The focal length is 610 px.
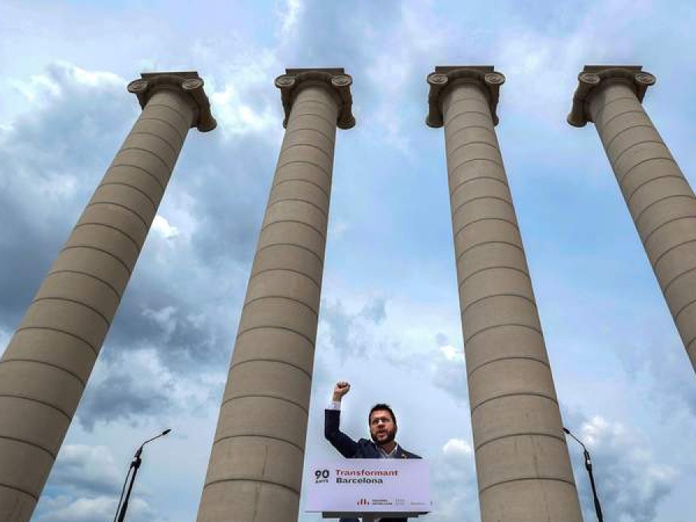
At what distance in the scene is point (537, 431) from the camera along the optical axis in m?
21.3

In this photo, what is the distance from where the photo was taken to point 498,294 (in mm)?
25710

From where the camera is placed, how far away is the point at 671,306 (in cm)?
2790

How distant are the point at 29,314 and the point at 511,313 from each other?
21.2 metres

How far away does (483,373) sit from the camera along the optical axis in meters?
23.8

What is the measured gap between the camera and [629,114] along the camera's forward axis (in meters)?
35.8

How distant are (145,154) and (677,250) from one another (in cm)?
2916

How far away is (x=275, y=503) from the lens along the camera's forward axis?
21.0 metres

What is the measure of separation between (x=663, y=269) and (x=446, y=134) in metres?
14.9

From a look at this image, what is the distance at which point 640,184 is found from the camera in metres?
31.8

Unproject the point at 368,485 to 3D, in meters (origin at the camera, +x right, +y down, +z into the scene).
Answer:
(0.43, 4.67, 12.72)

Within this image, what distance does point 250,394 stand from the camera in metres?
23.6

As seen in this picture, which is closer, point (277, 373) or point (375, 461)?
point (375, 461)

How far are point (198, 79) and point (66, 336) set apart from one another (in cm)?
2159

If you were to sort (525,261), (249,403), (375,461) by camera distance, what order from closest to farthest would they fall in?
(375,461)
(249,403)
(525,261)

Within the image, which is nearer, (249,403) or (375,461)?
(375,461)

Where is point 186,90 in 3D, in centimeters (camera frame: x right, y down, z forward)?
(-1073, -1139, 4173)

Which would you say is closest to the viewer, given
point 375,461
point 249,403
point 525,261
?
point 375,461

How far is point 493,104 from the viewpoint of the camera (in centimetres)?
4034

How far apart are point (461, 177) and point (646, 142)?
1091cm

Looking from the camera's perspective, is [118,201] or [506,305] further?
[118,201]

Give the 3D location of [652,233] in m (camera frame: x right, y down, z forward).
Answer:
(15.41, -1.41, 29.91)

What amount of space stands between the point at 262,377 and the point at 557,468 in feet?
37.3
